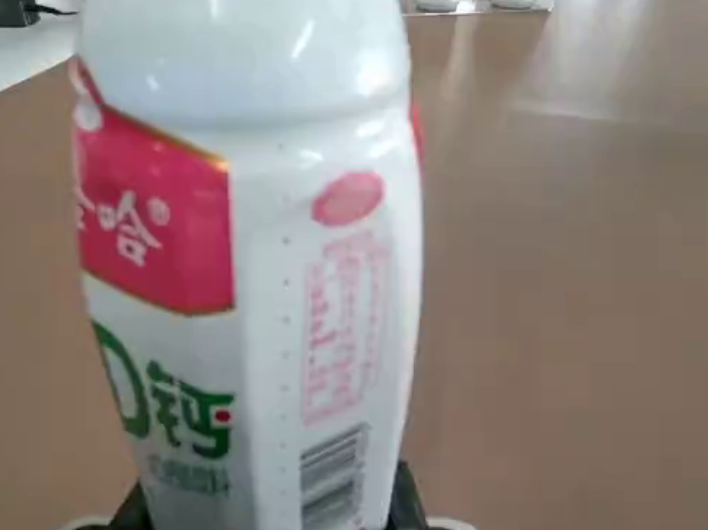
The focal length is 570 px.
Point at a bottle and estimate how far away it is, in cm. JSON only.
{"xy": [248, 204], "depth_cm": 6.9}
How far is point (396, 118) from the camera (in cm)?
7.4
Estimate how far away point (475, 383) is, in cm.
24.8
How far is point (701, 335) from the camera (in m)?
0.28
